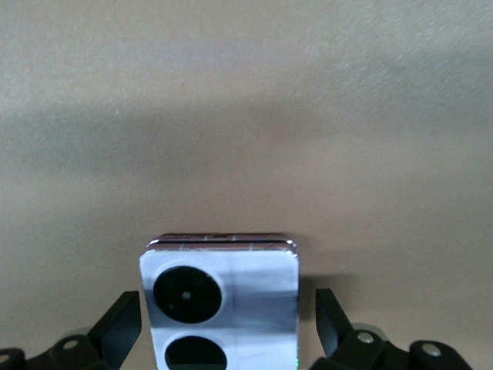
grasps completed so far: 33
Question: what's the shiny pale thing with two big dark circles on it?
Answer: a phone

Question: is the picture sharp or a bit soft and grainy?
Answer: a bit soft and grainy

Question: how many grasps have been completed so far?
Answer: 33 grasps have been completed so far.

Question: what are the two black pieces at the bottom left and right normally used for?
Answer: gripping things

